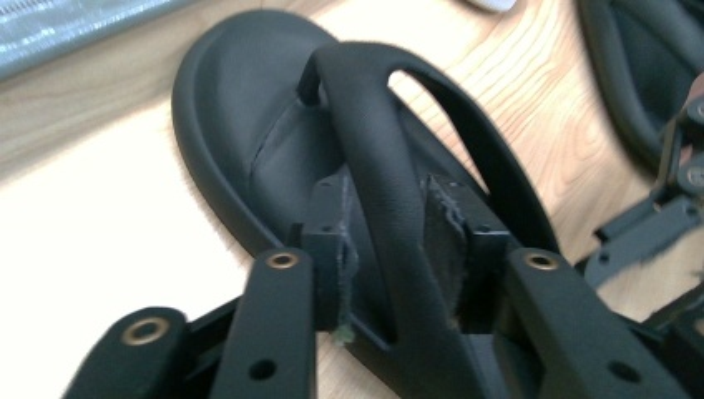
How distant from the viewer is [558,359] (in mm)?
49

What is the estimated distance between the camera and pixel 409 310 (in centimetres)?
11.1

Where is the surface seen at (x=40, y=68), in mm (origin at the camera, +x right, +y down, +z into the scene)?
(-139, -58, 160)

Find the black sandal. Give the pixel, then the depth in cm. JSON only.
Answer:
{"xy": [274, 158], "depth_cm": 15.7}

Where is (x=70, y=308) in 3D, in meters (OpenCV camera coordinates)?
(-0.105, 0.041, 0.133)

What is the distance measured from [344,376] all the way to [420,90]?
0.174 meters

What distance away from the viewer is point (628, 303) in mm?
230

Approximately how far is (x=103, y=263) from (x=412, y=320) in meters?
0.122

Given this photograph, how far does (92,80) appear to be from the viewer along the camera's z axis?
16.6cm

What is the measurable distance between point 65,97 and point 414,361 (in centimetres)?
18.2

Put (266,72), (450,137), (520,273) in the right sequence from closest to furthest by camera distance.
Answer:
(520,273), (266,72), (450,137)

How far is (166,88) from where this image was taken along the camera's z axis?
17.7 centimetres

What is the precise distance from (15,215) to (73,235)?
21 mm

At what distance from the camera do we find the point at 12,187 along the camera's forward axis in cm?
14.1

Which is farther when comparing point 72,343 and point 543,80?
point 543,80

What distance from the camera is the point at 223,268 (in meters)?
0.156

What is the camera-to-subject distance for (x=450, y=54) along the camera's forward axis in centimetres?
25.8

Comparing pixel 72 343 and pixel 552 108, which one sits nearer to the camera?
pixel 72 343
